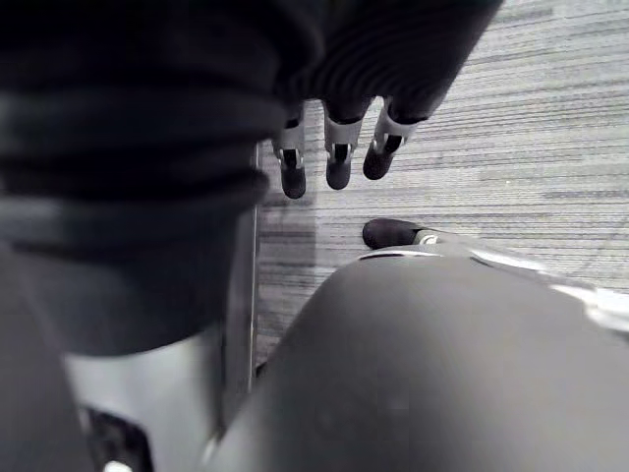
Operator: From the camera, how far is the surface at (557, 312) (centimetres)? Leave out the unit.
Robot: 11.5
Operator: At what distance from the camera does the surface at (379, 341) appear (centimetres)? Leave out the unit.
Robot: 9.5
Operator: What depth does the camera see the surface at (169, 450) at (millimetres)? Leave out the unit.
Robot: 68
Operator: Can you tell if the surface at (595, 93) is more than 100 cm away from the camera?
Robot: No
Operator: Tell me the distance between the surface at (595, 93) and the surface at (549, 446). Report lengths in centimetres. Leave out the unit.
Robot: 74.0
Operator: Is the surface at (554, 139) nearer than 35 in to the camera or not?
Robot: Yes
